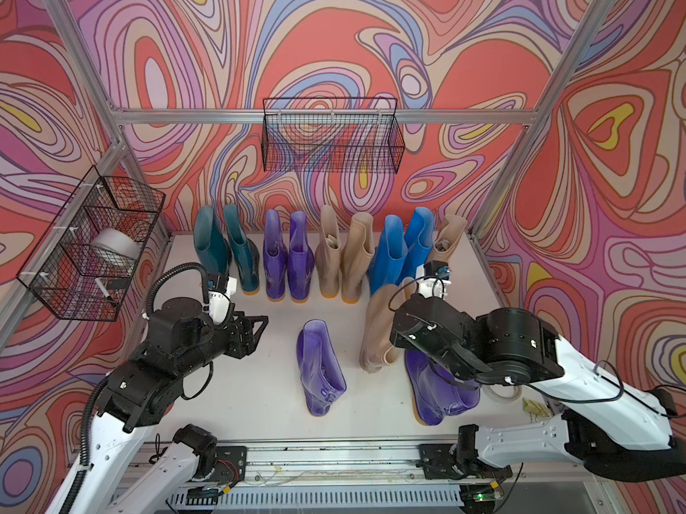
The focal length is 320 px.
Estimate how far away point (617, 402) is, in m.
0.379
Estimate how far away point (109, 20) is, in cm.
74.8
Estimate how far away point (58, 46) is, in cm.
73.9
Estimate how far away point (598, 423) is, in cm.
39.9
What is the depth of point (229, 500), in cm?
71.0
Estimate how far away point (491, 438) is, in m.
0.617
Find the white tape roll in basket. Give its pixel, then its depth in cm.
(114, 240), 74.9 cm
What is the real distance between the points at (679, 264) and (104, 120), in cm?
131.4
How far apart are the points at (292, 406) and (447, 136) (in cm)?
90.3
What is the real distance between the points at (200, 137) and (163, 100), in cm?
12.9
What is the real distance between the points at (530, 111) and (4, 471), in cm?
147.1
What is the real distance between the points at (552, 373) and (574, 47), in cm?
85.4
